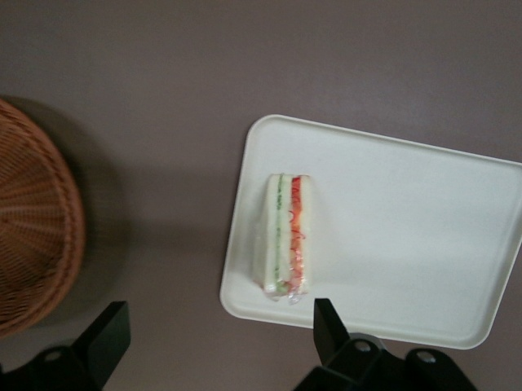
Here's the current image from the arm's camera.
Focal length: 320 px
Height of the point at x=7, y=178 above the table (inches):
0.7
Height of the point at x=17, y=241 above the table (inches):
0.6
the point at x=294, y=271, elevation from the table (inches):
3.6
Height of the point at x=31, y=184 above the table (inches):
0.7
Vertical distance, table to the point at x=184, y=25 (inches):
0.0
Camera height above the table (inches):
15.5
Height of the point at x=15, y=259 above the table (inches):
0.7
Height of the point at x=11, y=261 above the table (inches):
0.7
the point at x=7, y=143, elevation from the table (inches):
0.7
